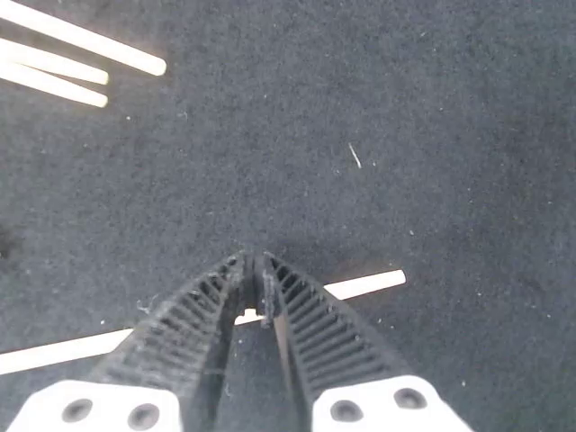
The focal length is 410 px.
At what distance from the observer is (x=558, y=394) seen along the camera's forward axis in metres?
0.149

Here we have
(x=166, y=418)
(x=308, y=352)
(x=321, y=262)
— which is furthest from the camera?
(x=321, y=262)

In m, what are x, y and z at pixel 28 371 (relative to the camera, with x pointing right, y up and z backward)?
(-0.086, -0.054, -0.138)

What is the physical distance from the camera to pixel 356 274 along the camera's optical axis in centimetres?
14.7

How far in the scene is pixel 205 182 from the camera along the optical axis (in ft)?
0.481

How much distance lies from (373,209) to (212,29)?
89 millimetres

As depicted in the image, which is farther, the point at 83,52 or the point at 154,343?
the point at 83,52

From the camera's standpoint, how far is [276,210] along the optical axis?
147 millimetres

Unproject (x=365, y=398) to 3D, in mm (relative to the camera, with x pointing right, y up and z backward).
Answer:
(15, -35, -76)

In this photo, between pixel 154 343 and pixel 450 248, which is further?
pixel 450 248

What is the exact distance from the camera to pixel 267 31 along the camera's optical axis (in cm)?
15.3

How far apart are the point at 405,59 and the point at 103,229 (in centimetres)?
12.7

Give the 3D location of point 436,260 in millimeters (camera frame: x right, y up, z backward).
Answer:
(56, -18, -149)

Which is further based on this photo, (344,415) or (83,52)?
(83,52)

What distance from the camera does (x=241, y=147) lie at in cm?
14.8

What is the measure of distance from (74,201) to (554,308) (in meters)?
0.178

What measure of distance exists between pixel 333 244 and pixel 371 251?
0.046ft

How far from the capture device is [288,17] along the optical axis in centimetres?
15.4

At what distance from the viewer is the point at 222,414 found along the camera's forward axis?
0.461 ft

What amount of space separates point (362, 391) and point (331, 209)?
0.079m

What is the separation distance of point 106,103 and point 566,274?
180 mm

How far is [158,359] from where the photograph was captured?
8.8cm

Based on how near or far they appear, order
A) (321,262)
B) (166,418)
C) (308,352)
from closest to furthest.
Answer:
1. (166,418)
2. (308,352)
3. (321,262)
